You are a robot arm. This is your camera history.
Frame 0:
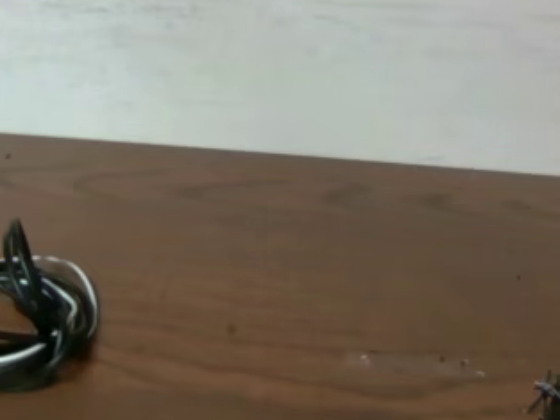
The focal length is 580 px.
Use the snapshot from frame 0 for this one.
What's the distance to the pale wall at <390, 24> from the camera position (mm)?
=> 538mm
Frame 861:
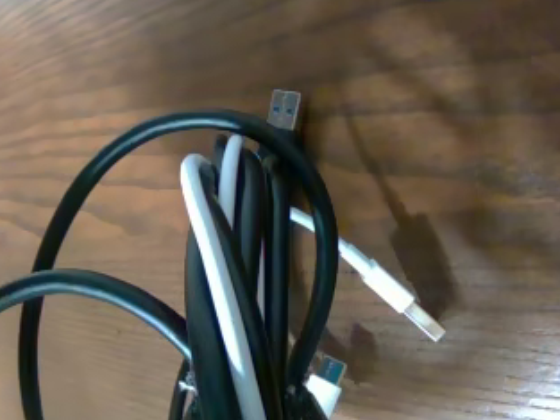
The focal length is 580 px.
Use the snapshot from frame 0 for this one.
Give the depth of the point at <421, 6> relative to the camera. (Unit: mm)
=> 530mm
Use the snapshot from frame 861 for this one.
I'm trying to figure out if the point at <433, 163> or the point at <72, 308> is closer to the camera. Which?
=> The point at <433, 163>
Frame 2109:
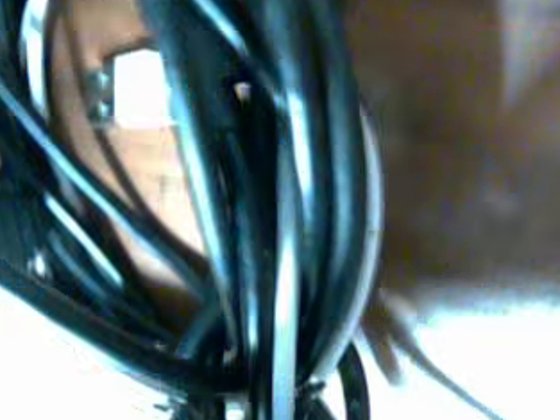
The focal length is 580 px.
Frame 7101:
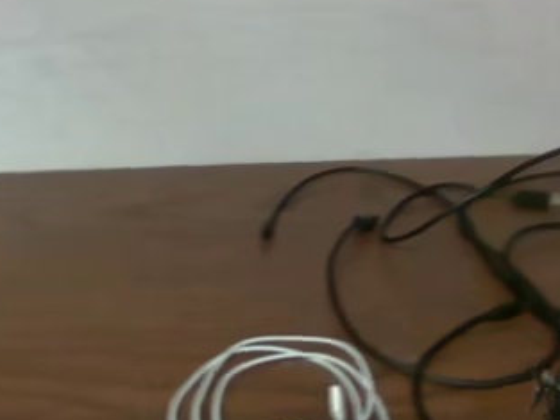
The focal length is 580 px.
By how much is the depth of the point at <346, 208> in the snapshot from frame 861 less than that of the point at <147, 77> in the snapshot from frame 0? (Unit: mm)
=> 401mm
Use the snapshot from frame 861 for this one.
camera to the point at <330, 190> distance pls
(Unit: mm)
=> 185mm
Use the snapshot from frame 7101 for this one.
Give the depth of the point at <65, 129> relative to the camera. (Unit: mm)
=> 599mm
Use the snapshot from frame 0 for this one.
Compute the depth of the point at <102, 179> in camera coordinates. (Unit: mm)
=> 539mm
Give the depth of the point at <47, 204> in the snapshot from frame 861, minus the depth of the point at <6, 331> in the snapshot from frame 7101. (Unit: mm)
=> -59mm
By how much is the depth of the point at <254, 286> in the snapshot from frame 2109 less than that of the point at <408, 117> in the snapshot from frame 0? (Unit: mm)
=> 485mm
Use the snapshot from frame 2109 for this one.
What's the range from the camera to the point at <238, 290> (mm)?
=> 91mm
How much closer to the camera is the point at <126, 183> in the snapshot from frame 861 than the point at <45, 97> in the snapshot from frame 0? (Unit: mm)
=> 338mm
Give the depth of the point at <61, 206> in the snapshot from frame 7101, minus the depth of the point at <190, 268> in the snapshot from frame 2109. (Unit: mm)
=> 412mm
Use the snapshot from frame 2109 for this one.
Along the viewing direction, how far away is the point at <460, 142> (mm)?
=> 90mm
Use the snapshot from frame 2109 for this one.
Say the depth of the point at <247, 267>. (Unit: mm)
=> 89mm
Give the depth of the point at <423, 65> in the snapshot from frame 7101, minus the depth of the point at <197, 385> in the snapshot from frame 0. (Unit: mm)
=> 259mm
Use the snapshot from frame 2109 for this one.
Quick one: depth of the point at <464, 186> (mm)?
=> 92mm
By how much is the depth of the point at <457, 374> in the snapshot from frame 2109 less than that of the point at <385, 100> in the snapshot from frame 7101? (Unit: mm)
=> 488mm
